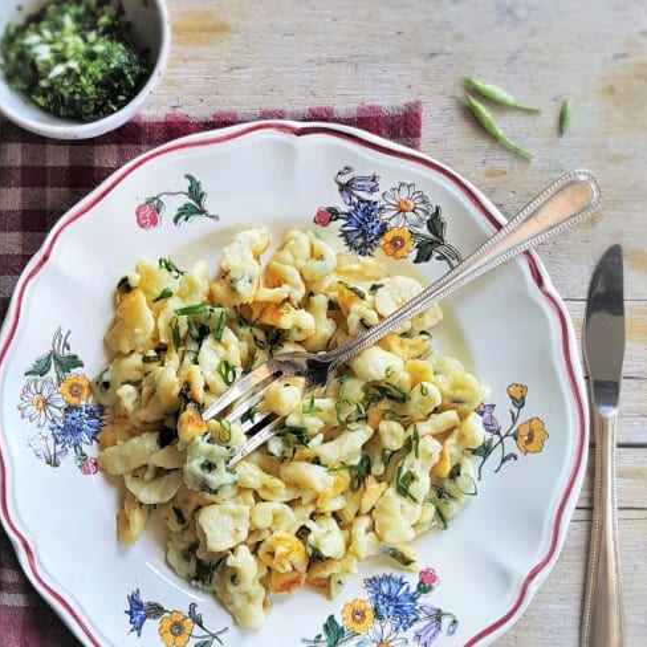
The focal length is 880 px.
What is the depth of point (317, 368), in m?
0.37
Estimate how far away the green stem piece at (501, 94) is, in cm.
41.9
